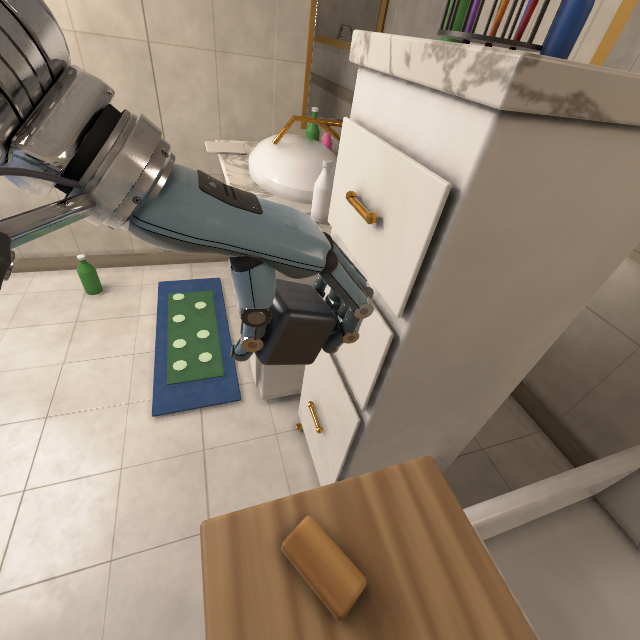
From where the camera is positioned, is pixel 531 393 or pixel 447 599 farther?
pixel 531 393

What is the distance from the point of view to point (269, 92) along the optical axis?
71.83 inches

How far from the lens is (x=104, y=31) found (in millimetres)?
1480

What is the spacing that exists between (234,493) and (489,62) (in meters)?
1.380

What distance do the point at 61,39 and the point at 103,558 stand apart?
1.383m

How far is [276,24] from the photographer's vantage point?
1.646 metres

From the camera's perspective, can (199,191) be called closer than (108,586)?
Yes

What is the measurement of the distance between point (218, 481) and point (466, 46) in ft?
4.605

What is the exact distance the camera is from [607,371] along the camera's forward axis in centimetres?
137.1

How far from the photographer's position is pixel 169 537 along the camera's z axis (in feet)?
3.641

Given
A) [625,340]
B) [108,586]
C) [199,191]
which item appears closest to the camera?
[199,191]

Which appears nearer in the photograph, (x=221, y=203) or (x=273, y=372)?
(x=221, y=203)

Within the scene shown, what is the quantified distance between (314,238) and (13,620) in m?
1.420

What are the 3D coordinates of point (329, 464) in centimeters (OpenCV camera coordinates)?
(3.1, 47.6, 108.3)

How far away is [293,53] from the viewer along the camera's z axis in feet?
5.719

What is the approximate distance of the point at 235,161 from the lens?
1.548 metres

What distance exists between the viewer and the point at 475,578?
0.415 metres

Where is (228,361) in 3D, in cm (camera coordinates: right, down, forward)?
(-46.8, 21.2, 168.4)

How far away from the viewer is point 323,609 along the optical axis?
0.373m

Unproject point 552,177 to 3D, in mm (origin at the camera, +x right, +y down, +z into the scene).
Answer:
(328, -201, 464)

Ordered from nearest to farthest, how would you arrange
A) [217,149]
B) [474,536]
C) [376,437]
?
[474,536] → [376,437] → [217,149]

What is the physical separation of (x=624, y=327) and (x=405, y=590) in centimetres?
145.1

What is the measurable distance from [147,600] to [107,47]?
7.256ft
